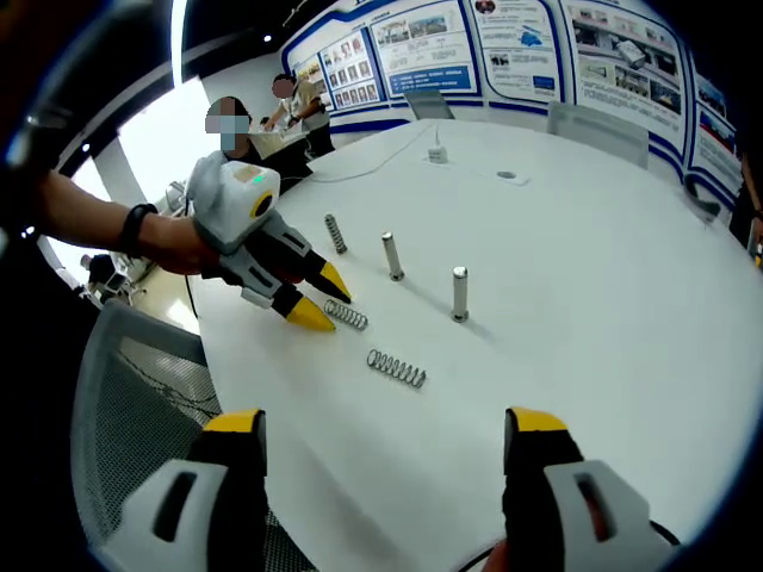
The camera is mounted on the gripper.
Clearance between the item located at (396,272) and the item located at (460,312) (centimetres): 8
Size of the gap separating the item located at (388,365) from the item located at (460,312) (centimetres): 6
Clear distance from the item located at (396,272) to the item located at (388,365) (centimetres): 9
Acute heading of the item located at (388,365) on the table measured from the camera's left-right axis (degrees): 34
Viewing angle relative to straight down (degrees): 46
